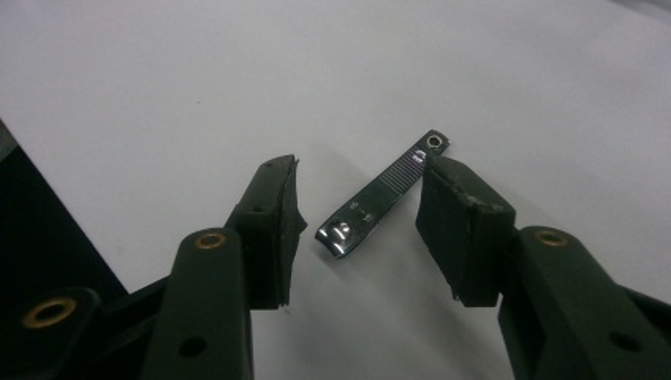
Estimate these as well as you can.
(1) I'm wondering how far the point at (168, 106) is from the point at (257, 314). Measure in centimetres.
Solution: Looks like 9.8 cm.
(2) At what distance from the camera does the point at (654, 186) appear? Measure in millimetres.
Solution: Its depth is about 107 mm.
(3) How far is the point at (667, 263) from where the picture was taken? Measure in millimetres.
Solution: It's about 99 mm away.
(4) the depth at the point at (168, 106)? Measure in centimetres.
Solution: Estimated at 15.0 cm.
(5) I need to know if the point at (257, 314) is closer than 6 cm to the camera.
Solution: No
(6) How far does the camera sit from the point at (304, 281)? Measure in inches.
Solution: That's 4.5 in.
